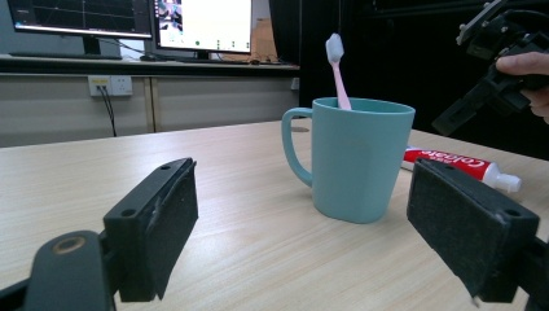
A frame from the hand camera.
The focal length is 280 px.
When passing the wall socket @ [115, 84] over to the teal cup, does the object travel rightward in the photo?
Yes.
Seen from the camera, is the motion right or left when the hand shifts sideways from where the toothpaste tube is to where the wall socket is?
Left.
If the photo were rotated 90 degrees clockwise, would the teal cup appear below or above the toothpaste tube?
Above.
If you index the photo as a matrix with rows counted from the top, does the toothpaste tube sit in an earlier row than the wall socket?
No.
